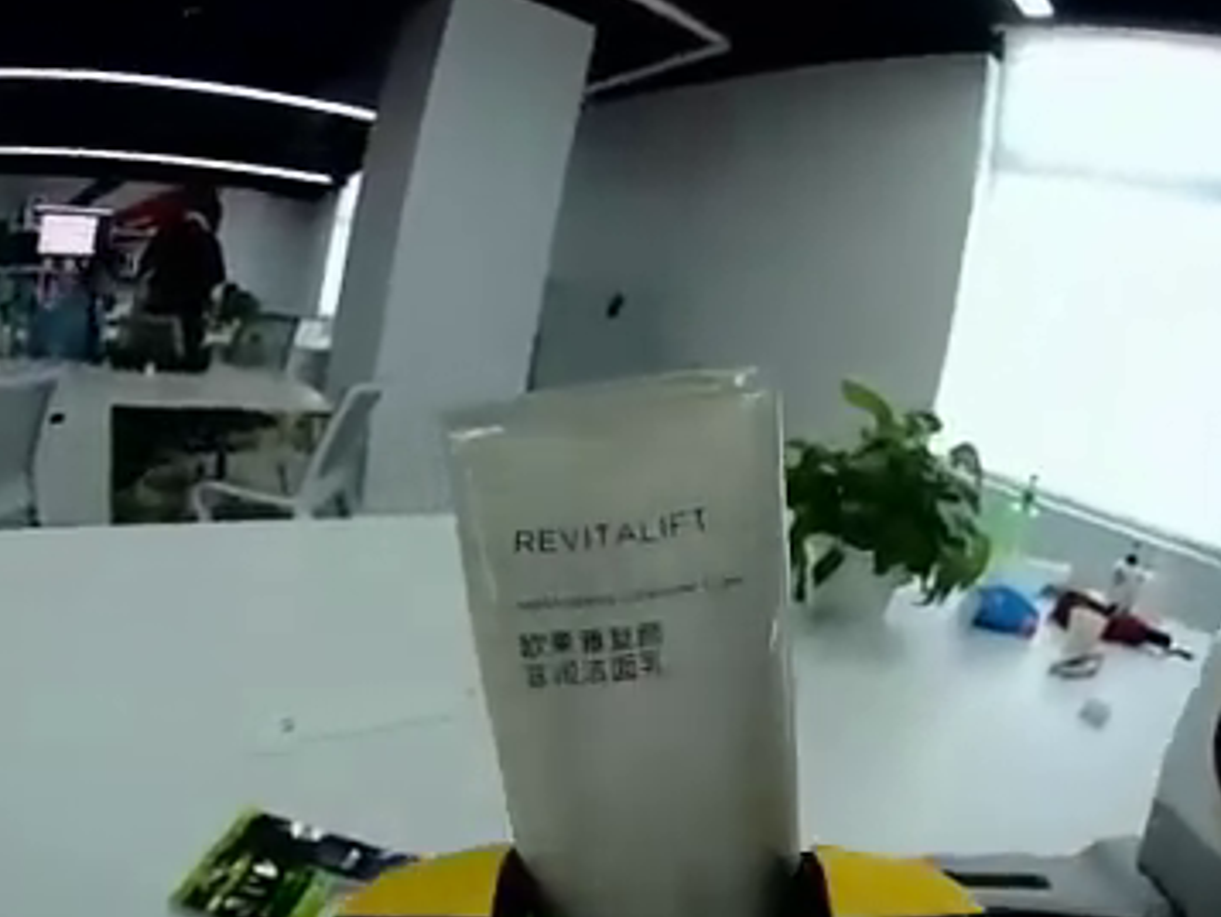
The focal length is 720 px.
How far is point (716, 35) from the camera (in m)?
2.98
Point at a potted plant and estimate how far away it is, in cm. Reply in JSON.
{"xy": [887, 508], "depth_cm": 99.6}
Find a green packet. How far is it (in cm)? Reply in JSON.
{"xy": [271, 881], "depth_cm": 38.2}
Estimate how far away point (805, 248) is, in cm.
289.6
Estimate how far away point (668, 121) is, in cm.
348.7
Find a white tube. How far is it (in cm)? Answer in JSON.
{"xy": [620, 508], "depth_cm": 9.9}
